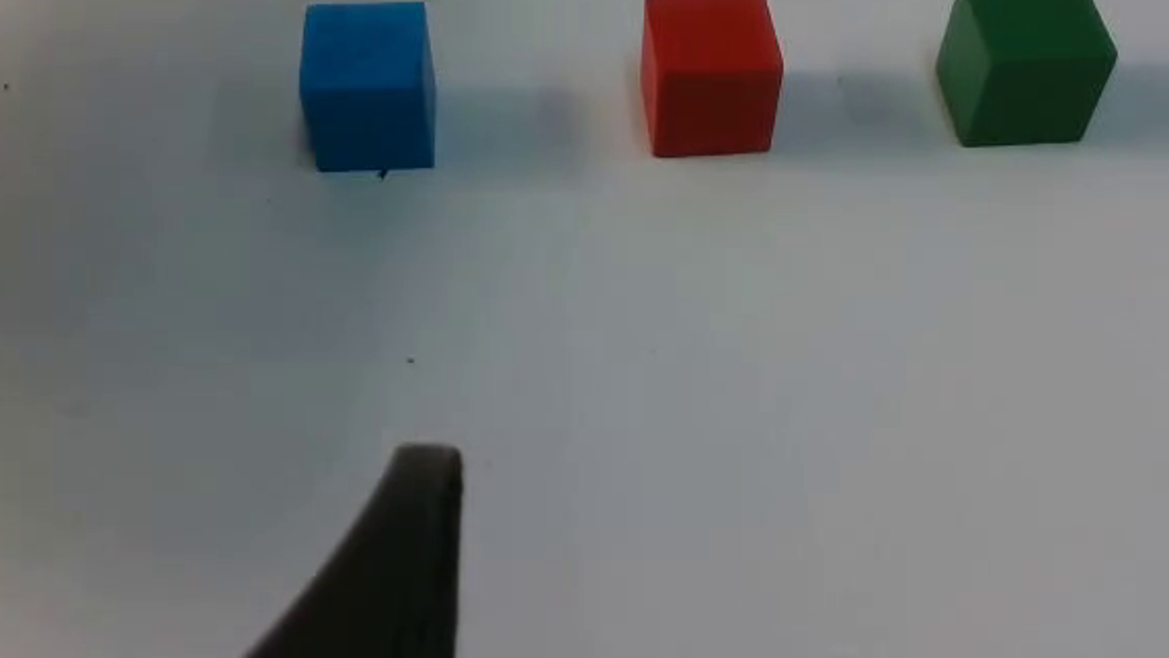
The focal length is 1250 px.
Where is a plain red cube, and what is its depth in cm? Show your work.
Location: (710, 62)
Edges: (642, 75), (783, 68)
Size in pixels = √((783 − 642)² + (75 − 68)²) = 141 px
True size ≈ 5.7 cm
Distance from the camera = focal length × true size ÷ size in pixels = 1250 × 5.7 ÷ 141 = 50.5 cm
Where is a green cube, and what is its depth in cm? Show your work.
Location: (1026, 62)
Edges: (938, 60), (1114, 60)
Size in pixels = 1114 − 938 = 176 px
True size ≈ 7.1 cm
Distance from the camera = focal length × true size ÷ size in pixels = 1250 × 7.1 ÷ 176 = 50.4 cm
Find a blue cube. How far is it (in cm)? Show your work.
Location: (364, 74)
Edges: (364, 5), (369, 169)
Size in pixels = √((369 − 364)² + (169 − 5)²) = 164 px
True size ≈ 6.8 cm
Distance from the camera = focal length × true size ÷ size in pixels = 1250 × 6.8 ÷ 164 = 51.8 cm
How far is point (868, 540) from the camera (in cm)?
41.1
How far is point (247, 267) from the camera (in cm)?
49.8
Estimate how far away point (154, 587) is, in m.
0.41
